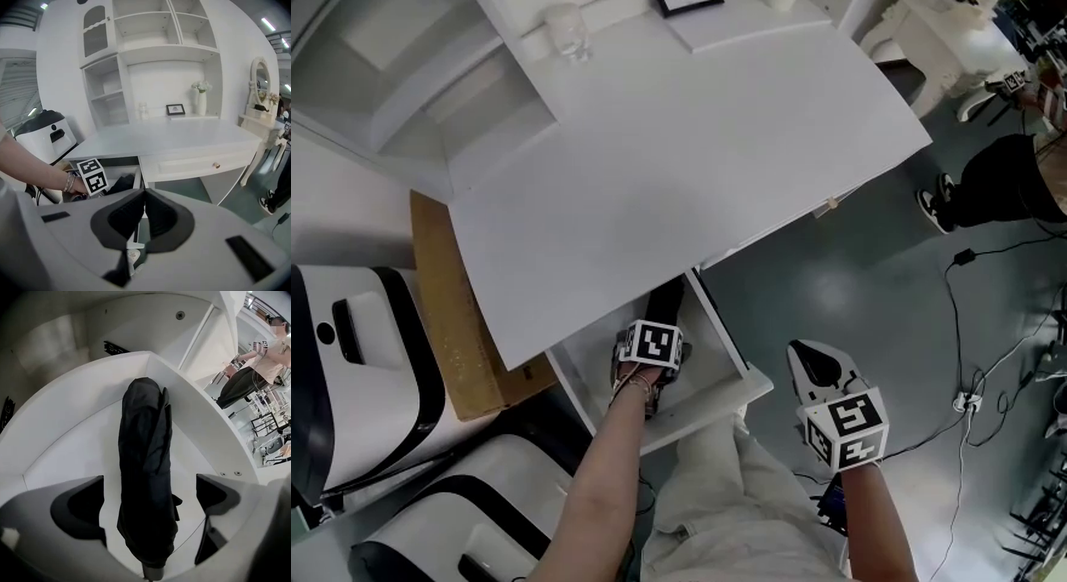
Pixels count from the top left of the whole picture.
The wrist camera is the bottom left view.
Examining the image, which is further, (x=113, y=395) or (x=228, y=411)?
(x=228, y=411)

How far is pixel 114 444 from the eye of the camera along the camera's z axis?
134 millimetres

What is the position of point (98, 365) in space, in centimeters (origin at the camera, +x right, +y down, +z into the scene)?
(-6.1, -8.9, 8.3)

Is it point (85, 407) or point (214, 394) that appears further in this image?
point (214, 394)

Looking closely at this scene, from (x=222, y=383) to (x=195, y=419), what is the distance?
3339mm

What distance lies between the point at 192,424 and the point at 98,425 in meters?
0.16

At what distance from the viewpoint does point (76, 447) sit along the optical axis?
124 millimetres

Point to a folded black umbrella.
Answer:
[144, 461]

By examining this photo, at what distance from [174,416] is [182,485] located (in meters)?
0.12

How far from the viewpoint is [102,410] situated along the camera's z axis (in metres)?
0.15

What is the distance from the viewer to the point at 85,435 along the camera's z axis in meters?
0.13

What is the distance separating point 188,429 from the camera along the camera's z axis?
0.454 ft

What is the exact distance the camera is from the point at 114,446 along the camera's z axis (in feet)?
0.44

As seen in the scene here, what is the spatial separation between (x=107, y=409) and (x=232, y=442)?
0.21m

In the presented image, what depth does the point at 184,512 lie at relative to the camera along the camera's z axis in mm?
105

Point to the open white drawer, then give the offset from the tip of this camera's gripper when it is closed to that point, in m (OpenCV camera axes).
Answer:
(201, 421), offset (0.064, -0.074, 0.002)

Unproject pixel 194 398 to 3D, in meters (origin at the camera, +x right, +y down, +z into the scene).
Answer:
(0.065, -0.053, 0.100)

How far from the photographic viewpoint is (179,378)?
3.90 inches
